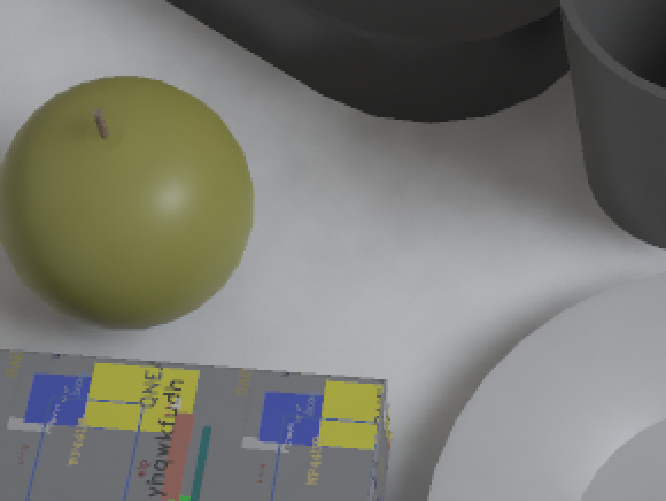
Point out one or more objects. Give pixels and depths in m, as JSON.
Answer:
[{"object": "box", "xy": [33, 453], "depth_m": 0.435}]

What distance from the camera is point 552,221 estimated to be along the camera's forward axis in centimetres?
50.5

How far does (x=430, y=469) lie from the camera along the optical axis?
465mm

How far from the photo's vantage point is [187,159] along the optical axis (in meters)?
0.451

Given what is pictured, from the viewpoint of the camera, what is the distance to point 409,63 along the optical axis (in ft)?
1.651

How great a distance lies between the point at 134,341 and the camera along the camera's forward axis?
0.493 m

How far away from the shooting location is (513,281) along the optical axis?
495mm

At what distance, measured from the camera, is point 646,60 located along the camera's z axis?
51.4cm

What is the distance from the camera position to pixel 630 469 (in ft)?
1.499
